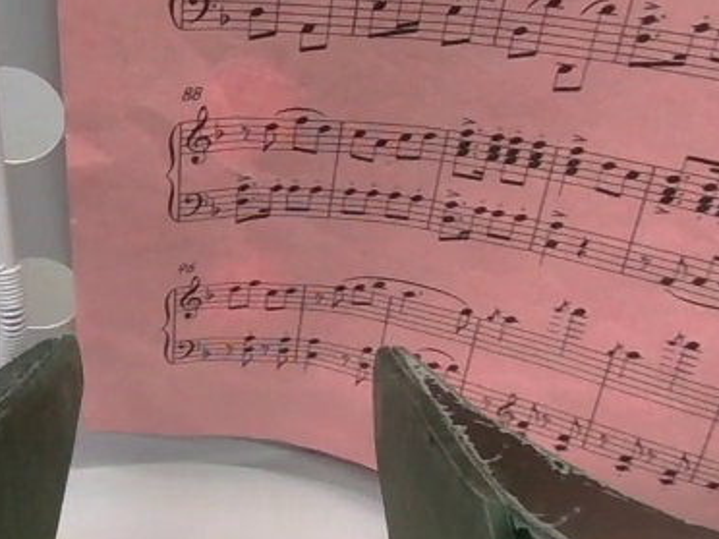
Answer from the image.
- closest to cam between the surface at x=14, y=534 and the surface at x=584, y=45?
- the surface at x=14, y=534
- From the camera, how far is the surface at x=517, y=271 in centimeters?
- about 17.0 cm
- Do you think the surface at x=348, y=255 or the surface at x=422, y=398 is closer to the camera?
- the surface at x=422, y=398
- How far does the surface at x=422, y=398 sit from the surface at x=348, y=255 in centimeters?
- about 5.8 cm
- How far away does the surface at x=346, y=252 sit from the point where this was shot in centimeters?
- about 16.6 cm
- How far is the surface at x=105, y=379 from where the picture was taken in centimeters?
- about 17.1 cm
- In the actual world, the surface at x=517, y=271 is how far from the surface at x=105, y=379 in centimeters?
- about 8.7 cm
